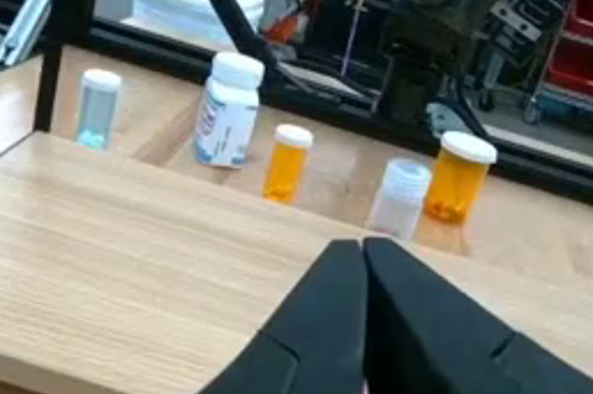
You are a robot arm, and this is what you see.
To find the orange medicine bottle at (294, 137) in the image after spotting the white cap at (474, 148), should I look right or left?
left
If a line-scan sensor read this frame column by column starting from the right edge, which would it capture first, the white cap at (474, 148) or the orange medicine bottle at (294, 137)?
the white cap
